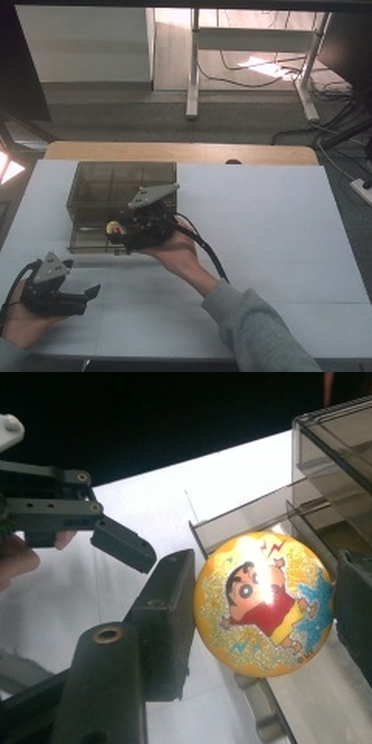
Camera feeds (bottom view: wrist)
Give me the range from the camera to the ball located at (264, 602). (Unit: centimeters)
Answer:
8.4
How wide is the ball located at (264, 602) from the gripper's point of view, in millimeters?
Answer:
38
